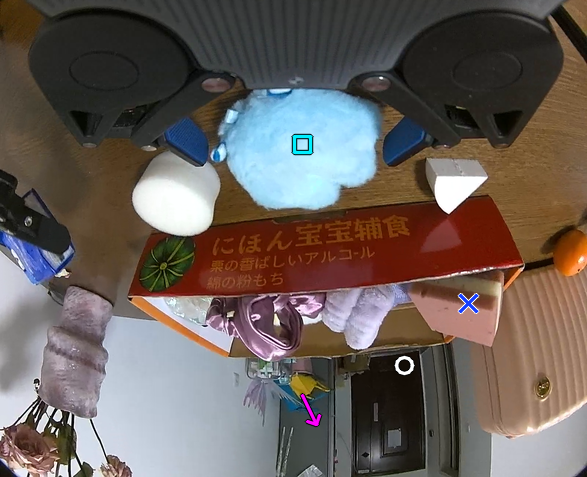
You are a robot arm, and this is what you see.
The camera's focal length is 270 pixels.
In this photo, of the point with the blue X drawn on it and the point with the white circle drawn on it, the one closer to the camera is the point with the blue X drawn on it.
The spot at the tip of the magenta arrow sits 225.6cm from the camera.
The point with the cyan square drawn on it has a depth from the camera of 12.6cm.
